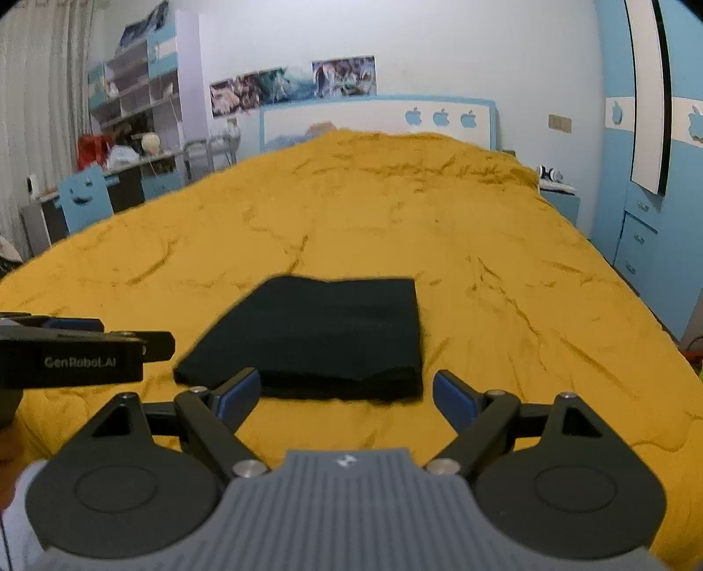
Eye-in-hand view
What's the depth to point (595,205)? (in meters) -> 1.888
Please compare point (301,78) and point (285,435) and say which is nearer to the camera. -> point (285,435)
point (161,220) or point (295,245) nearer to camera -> point (295,245)
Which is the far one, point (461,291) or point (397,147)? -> point (397,147)
